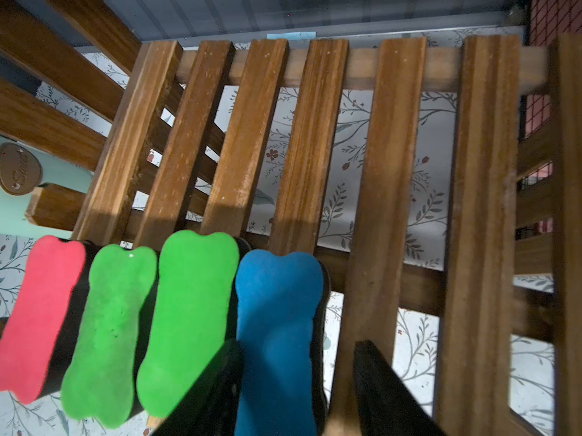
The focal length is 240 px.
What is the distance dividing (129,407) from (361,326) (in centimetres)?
10.2

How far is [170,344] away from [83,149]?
0.132m

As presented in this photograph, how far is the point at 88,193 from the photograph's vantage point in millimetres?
164

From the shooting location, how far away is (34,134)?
0.137m

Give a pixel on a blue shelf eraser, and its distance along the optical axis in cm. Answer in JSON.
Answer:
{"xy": [277, 302], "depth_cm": 10.0}

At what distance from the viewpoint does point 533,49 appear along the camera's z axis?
11.9 cm

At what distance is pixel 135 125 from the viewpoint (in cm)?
16.7

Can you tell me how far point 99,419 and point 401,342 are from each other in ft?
0.740

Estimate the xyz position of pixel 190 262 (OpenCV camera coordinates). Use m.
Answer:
(-0.045, 0.019, 0.113)

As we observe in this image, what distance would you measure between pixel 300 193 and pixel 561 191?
11.4cm

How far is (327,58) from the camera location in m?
0.141

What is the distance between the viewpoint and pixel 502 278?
0.097m

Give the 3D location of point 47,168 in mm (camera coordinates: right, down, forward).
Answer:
(-301, -58, 314)

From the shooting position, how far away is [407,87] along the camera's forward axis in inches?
4.91

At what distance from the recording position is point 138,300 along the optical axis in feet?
0.377

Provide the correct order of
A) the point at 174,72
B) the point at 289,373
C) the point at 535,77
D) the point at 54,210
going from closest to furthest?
the point at 289,373
the point at 535,77
the point at 54,210
the point at 174,72

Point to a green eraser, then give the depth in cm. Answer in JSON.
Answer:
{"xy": [109, 332], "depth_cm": 11.4}

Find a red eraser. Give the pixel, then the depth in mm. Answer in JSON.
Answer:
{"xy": [38, 313], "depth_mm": 126}

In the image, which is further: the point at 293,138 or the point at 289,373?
the point at 293,138

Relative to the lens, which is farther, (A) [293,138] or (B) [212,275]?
(A) [293,138]
